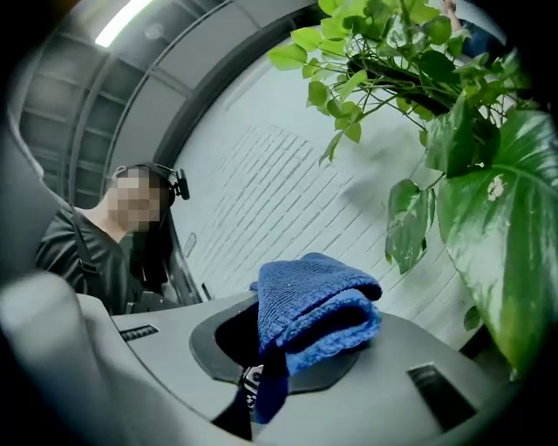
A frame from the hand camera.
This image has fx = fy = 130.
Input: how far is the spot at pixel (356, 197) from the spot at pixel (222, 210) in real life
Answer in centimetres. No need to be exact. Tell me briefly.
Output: About 87 centimeters.
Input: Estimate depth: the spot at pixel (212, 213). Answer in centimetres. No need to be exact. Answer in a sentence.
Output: I'd say 100 centimeters.
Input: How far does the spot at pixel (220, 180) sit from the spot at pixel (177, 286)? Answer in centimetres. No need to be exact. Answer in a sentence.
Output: I get 182 centimeters.
